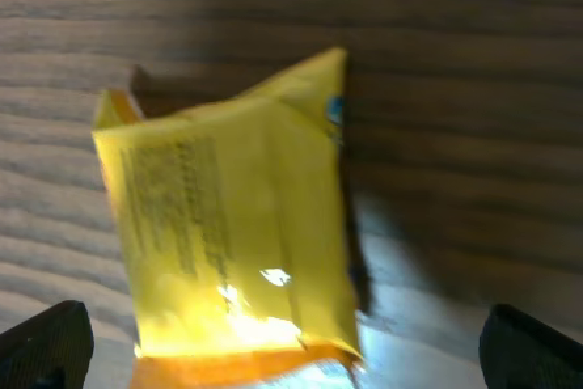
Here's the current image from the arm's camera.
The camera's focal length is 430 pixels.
How much distance separates the camera from the yellow packet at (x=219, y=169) (centimetres)? Return JSON.
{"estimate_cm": 9.0}

What translation, sideways and vertical only, points the jaws at the yellow packet (centimetres)? Return JSON. Count left and up as positive.
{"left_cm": 1.2, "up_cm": 3.4}

